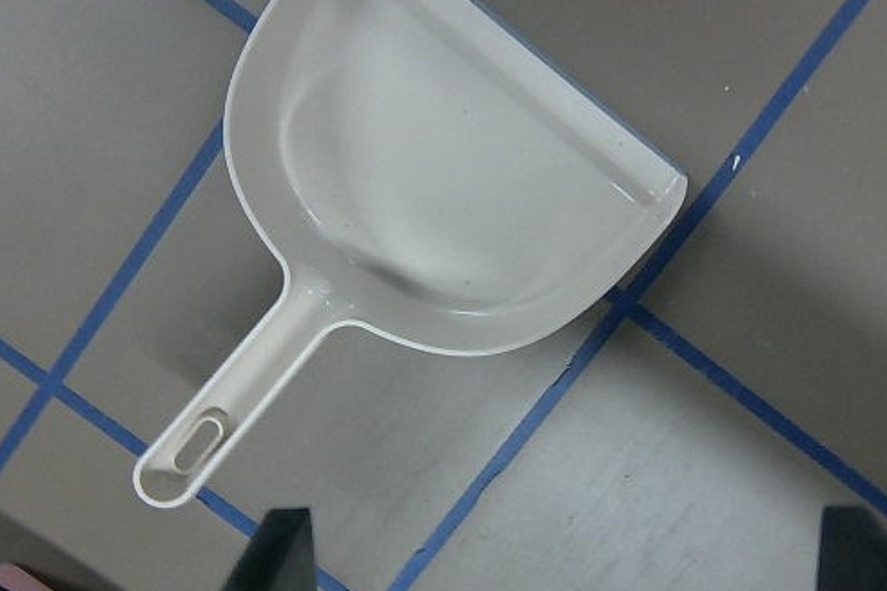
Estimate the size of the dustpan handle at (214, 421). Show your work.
True size: about 12.7 cm
Endpoints: (145, 501), (325, 294)
Size in the image = sqrt((325 - 145)^2 + (501 - 294)^2) = 274 px
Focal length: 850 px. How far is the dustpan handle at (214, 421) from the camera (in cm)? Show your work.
Depth = focal length * true size / size in the image = 850 * 12.7 / 274 = 39.4 cm
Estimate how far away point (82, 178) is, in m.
0.474
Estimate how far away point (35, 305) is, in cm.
48.5
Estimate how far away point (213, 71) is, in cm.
46.4
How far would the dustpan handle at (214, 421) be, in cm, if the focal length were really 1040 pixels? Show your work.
Depth = focal length * true size / size in the image = 1040 * 12.7 / 274 = 48.2 cm
